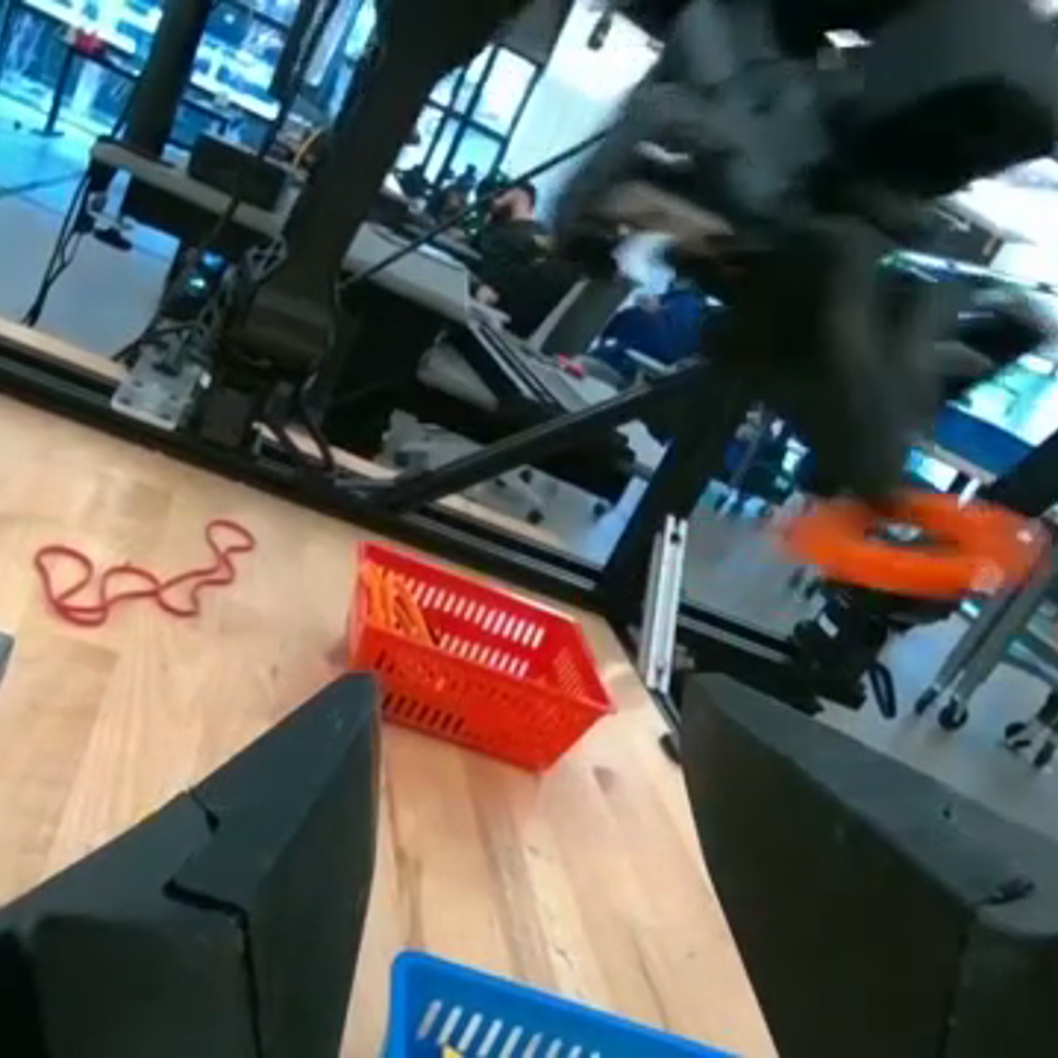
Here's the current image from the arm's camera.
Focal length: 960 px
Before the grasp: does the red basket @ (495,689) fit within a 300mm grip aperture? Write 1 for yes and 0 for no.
1
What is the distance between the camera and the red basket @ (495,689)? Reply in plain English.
The camera sees the red basket @ (495,689) at a depth of 511mm.
